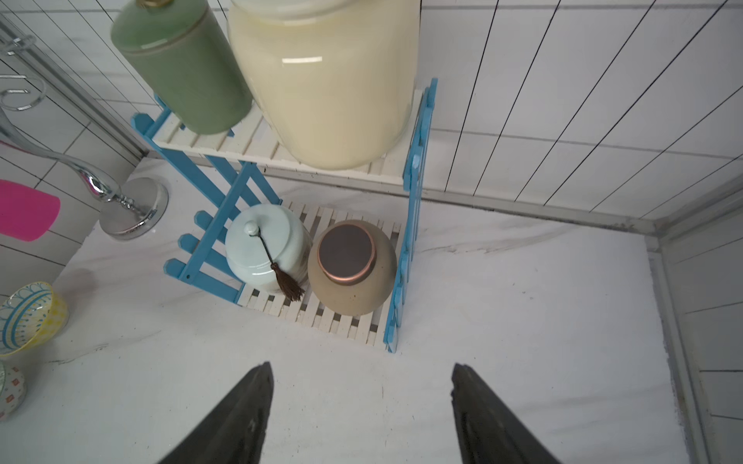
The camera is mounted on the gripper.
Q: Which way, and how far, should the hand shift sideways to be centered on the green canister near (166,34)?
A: left by 14.8 centimetres
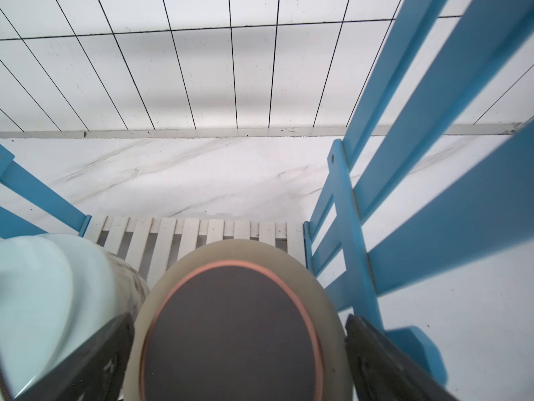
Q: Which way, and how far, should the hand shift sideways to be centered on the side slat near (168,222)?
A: left by 9.2 centimetres
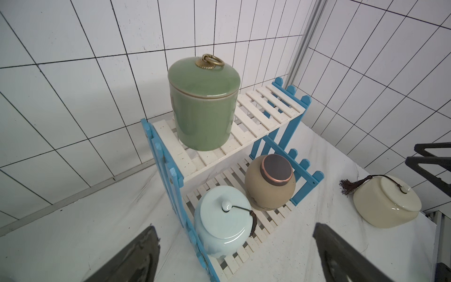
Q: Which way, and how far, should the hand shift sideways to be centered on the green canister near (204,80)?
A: left by 2.8 centimetres
